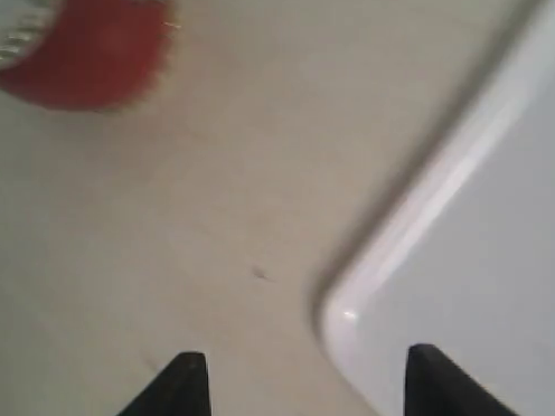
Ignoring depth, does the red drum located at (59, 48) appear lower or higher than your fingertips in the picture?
The red drum located at (59, 48) is higher in the picture.
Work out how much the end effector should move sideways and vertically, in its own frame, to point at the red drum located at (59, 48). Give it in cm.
To center the red drum located at (59, 48) on the tool axis, the gripper moves 12.6cm to the left and 6.4cm up.
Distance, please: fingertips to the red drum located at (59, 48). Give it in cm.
Measured from the fingertips, the red drum located at (59, 48) is 25.7cm away.
